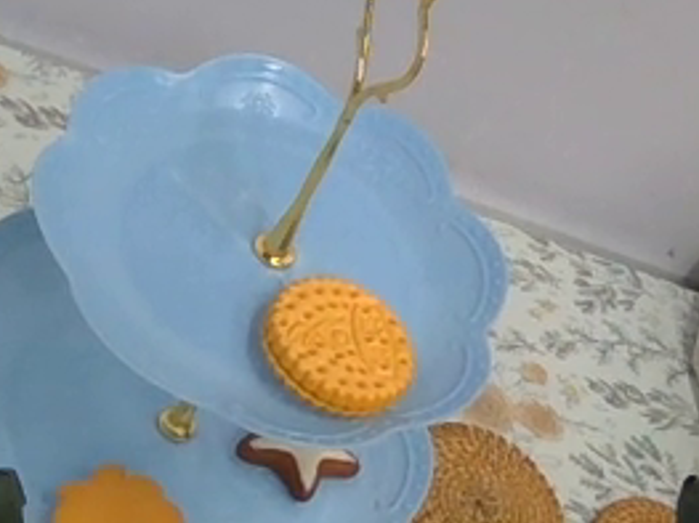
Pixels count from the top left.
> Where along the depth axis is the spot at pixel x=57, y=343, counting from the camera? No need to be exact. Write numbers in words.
four hundred twenty-two millimetres
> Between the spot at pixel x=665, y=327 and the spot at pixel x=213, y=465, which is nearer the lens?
the spot at pixel x=213, y=465
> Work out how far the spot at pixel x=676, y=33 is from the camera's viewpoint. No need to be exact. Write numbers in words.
seven hundred forty-seven millimetres
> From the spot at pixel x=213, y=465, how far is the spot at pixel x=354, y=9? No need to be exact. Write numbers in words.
three hundred ninety-two millimetres
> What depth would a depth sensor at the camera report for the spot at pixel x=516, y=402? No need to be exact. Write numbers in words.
six hundred eighty-eight millimetres
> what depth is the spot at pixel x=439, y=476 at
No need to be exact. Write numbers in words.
six hundred ten millimetres
